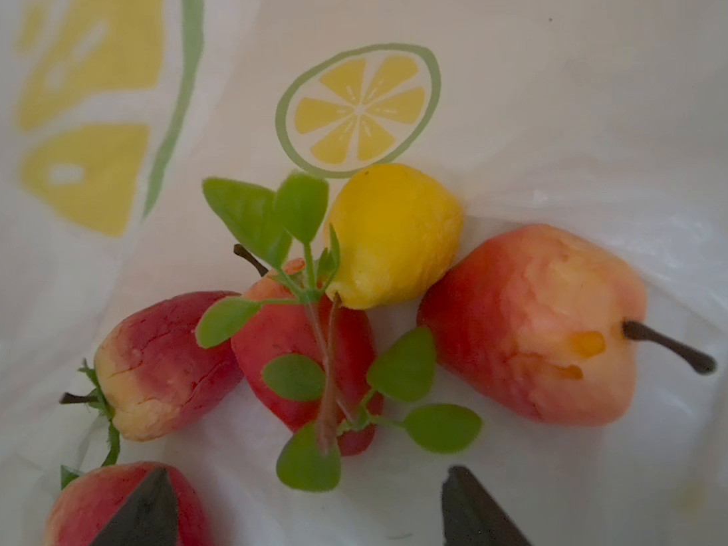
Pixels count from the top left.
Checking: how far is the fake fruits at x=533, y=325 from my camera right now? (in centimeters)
around 13.9 centimeters
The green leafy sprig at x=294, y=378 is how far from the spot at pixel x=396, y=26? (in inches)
around 9.3 inches
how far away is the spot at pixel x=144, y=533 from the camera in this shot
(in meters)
around 0.077 meters
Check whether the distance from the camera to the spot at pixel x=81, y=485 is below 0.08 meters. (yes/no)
no
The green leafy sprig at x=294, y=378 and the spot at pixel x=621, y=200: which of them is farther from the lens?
the spot at pixel x=621, y=200
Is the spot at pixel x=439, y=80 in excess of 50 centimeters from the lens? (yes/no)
no
